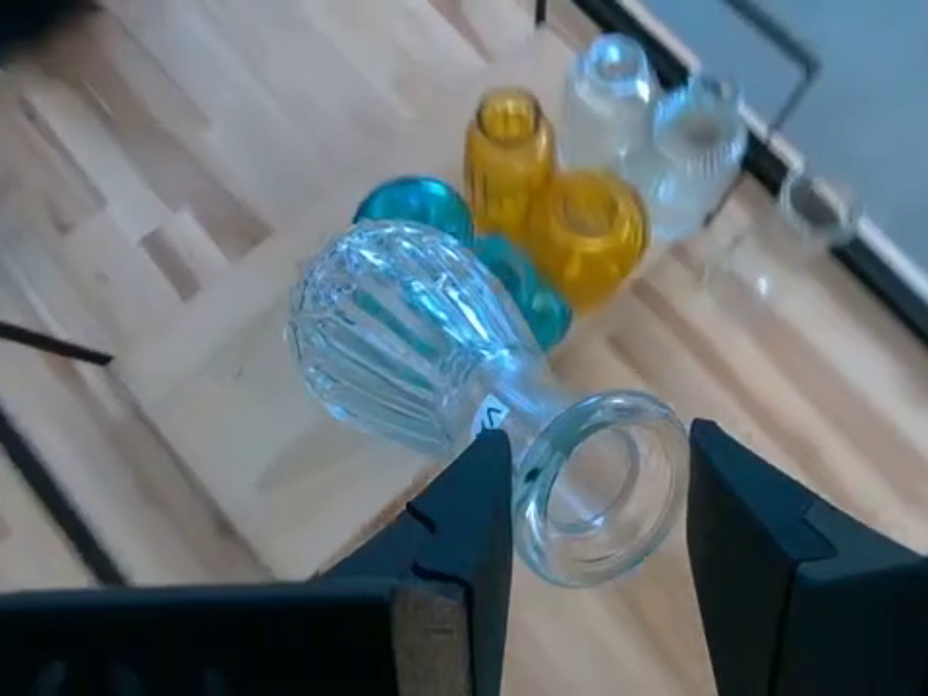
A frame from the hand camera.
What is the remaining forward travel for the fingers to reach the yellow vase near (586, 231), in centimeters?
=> 24.5 cm
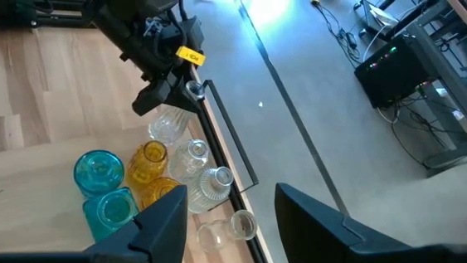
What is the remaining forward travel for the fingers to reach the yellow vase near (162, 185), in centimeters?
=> 26.2 cm
